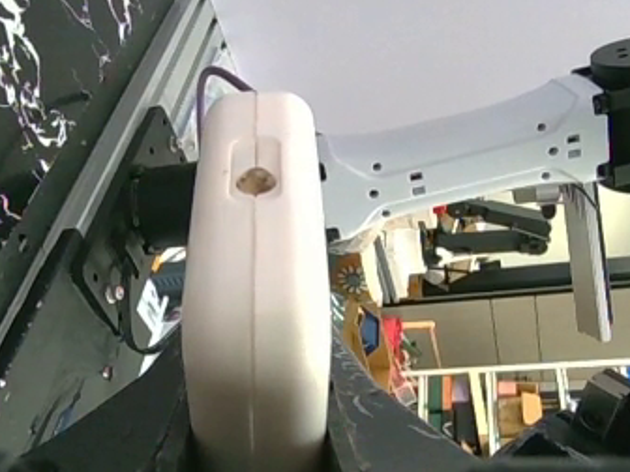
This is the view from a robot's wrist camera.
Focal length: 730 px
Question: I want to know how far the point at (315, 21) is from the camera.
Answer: 77.4 centimetres

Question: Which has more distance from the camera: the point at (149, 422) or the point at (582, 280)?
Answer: the point at (582, 280)

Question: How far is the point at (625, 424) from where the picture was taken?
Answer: 18.8 centimetres

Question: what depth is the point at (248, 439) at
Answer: 8.0 centimetres

